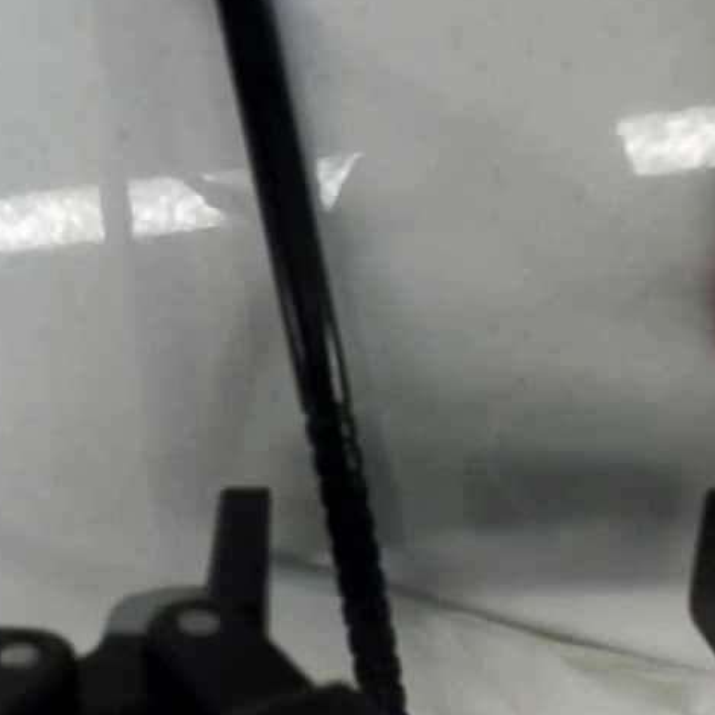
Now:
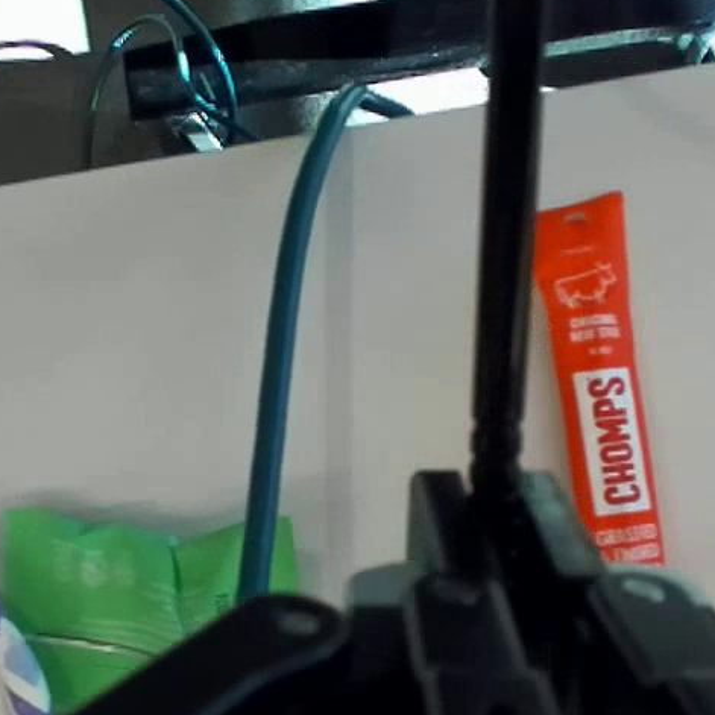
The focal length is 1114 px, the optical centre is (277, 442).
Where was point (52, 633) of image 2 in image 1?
out of view
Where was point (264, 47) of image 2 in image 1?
out of view
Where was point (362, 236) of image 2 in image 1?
out of view
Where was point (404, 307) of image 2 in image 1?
out of view
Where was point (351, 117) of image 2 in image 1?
out of view
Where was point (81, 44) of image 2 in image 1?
out of view
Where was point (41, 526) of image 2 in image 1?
out of view
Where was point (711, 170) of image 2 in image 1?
out of view
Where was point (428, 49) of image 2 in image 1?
out of view
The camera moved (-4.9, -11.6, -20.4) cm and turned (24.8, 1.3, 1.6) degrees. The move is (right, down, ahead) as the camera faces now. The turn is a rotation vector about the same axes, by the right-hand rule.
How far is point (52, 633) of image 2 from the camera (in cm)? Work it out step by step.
Same point in image 1: out of view, so can't triangulate
Depth by eye ≈ 36.0 cm
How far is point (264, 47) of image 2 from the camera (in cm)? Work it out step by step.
Same point in image 1: out of view, so can't triangulate
Depth by eye ≈ 110.8 cm
